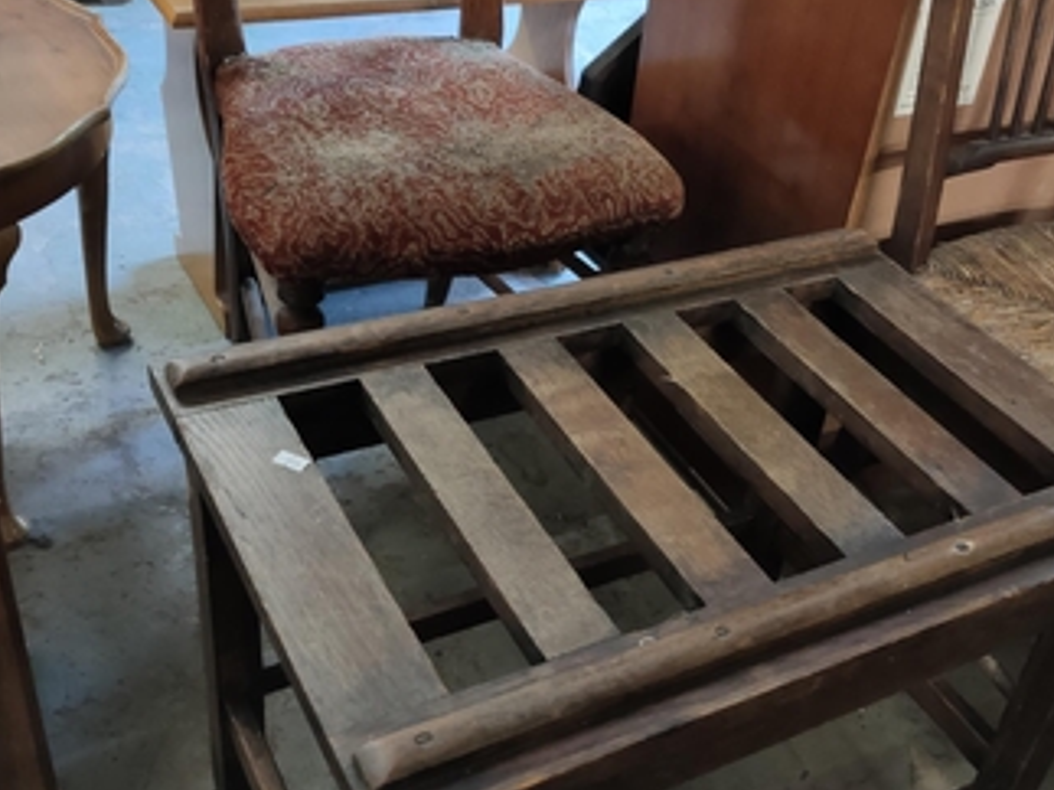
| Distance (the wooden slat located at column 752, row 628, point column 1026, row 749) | 1.2 feet |
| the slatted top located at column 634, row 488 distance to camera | 3.6 feet |
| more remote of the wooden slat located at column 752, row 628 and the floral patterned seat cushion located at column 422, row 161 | The floral patterned seat cushion |
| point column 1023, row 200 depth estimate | 5.5 feet |
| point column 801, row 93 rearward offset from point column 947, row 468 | 1.1 feet |
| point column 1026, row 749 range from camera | 4.2 feet |
